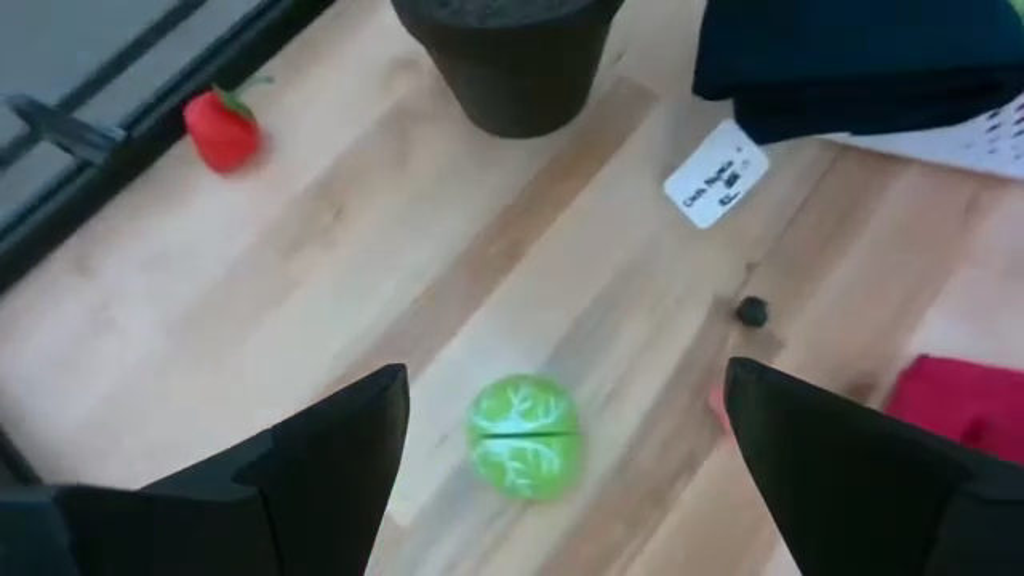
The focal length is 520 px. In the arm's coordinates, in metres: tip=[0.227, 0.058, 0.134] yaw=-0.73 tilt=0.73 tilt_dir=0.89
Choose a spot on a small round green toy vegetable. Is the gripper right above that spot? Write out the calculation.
Small round green toy vegetable: at (524, 436)
Going straight down, the gripper lands at: (554, 440)
Offset right in the image ≈ -0.012 m
Offset up in the image ≈ 0.001 m
Image right, in the arm's axes = (cos(yaw), sin(yaw)) = (cos(-0.73), sin(-0.73)) = (0.745, -0.667)
Image up, in the arm's axes = (-sin(yaw), cos(yaw)) = (0.667, 0.745)
Move = offset right × image right + offset up × image up = -0.012 × (0.745, -0.667) + 0.001 × (0.667, 0.745) = (-0.008, 0.009) m
New position = tip + move = (0.227, 0.058) + (-0.008, 0.009) = (0.219, 0.067) m
Distance to move = √((-0.008)² + 0.009²) = 0.012 m
Lined up (within 0.02 m)? 0.012 < 0.02, so yes
